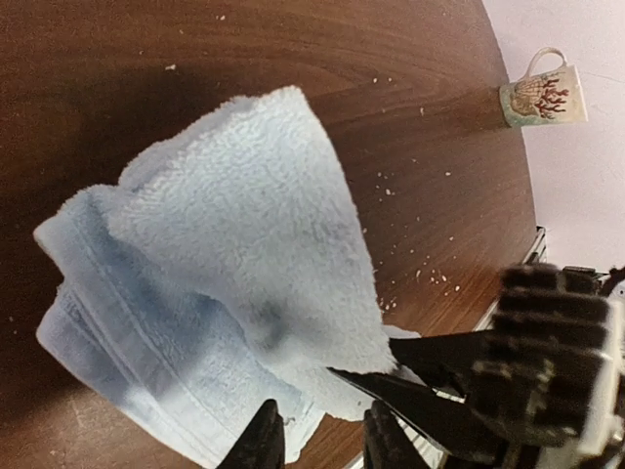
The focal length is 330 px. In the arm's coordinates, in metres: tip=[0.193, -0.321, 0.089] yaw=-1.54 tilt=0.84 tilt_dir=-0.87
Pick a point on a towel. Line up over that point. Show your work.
Towel: at (218, 271)
Where the gripper would land: (236, 367)
Gap right in the picture ≈ -0.021 m
Gap up in the picture ≈ 0.045 m
Picture right, in the arm's axes = (cos(yaw), sin(yaw)) = (cos(-1.54), sin(-1.54)) = (0.031, -1.000)
Picture up, in the arm's axes = (-sin(yaw), cos(yaw)) = (1.000, 0.031)
Move = gap right * picture right + gap up * picture up = -0.021 * (0.031, -1.000) + 0.045 * (1.000, 0.031) = (0.044, 0.022) m
Target = tip + move = (0.193, -0.321) + (0.044, 0.022) = (0.237, -0.299) m
Length of the move = sqrt(0.044^2 + 0.022^2) = 0.049 m
Lined up already (within 0.02 m)? 0.049 >= 0.02, so no
